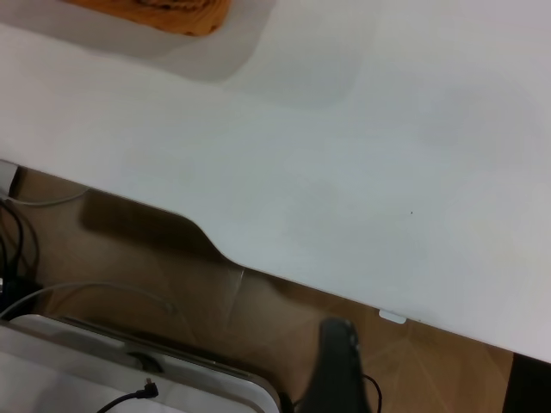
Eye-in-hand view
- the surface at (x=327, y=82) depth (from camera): 0.487 m.
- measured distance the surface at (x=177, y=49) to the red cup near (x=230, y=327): Not in this picture.
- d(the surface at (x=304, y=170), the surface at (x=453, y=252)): 0.150 m.
